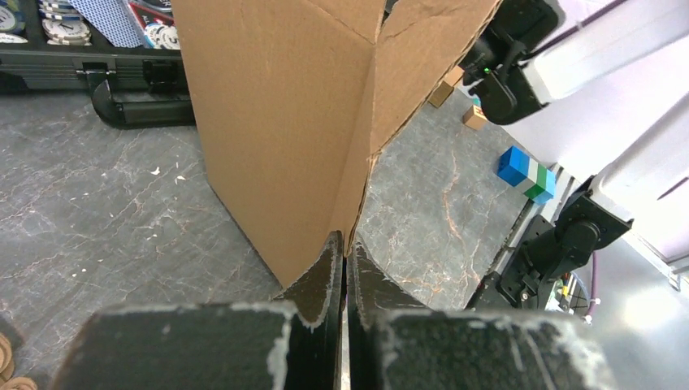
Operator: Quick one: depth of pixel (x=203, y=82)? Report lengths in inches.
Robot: 9.6 in
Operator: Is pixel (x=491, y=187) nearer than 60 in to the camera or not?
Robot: yes
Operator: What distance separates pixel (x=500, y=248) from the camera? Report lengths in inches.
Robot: 20.4 in
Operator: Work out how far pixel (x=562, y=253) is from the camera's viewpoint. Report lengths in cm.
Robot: 46.3 cm
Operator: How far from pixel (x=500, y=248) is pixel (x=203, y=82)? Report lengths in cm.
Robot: 45.4 cm
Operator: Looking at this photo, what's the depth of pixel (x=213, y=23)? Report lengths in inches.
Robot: 7.4 in
